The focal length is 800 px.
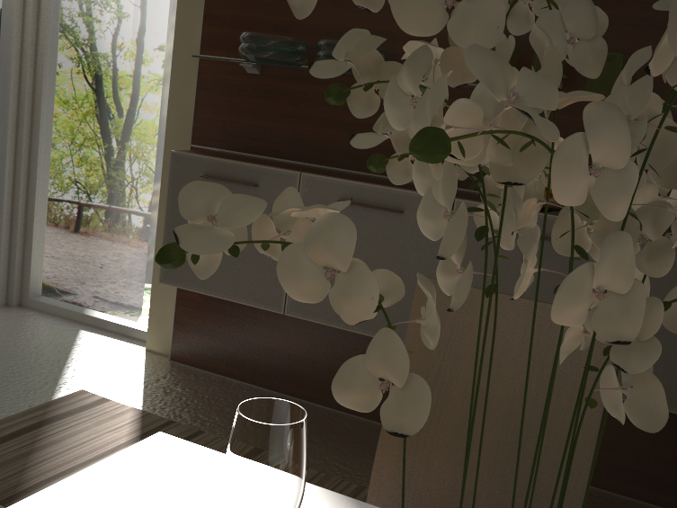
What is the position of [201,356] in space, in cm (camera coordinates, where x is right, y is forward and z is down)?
(-65, 377, 48)

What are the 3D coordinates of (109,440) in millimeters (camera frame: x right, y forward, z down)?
(-837, 2918, 679)

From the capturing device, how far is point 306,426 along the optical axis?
0.71 m

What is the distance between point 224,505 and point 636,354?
461 millimetres

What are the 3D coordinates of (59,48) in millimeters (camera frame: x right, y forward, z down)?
(-1452, 4131, -1072)

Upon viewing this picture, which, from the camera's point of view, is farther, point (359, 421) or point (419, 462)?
point (359, 421)

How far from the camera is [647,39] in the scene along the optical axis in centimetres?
280

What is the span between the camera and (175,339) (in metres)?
3.82

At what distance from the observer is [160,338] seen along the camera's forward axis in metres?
3.91

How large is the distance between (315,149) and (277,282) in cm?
63

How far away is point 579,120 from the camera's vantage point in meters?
2.93

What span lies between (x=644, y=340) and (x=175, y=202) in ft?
10.1

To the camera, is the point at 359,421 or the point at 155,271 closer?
the point at 359,421

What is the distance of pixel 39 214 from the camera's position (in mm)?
4316

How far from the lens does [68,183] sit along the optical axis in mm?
4202

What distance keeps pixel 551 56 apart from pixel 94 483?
87 cm

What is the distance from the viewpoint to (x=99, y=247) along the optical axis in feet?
13.7

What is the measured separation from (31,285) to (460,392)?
11.7 ft

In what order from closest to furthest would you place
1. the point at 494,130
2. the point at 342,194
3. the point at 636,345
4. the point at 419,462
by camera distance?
the point at 494,130 < the point at 636,345 < the point at 419,462 < the point at 342,194

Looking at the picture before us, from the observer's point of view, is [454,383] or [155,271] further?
[155,271]

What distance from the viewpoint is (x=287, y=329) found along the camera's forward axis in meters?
3.55

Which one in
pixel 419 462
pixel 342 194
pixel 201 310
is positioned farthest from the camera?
pixel 201 310

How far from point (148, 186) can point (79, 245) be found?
57 cm
